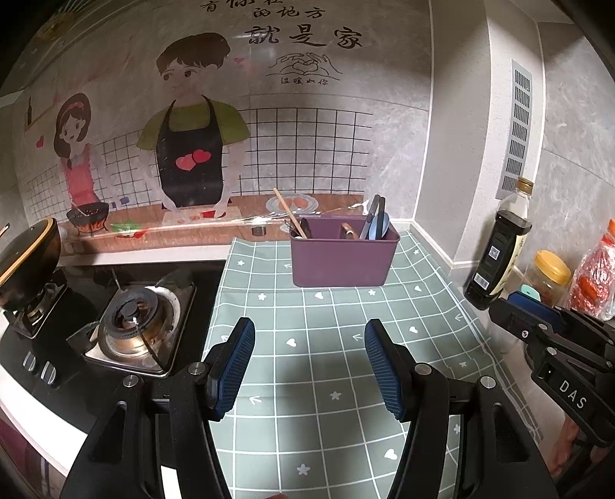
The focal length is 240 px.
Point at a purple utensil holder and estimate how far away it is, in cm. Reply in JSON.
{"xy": [342, 253], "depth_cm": 38.8}
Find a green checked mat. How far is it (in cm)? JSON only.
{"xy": [327, 384], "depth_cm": 27.2}
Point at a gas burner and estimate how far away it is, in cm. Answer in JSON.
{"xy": [135, 323], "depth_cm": 29.1}
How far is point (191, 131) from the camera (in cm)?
40.1
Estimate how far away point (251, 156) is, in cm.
45.2
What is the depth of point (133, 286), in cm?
39.1
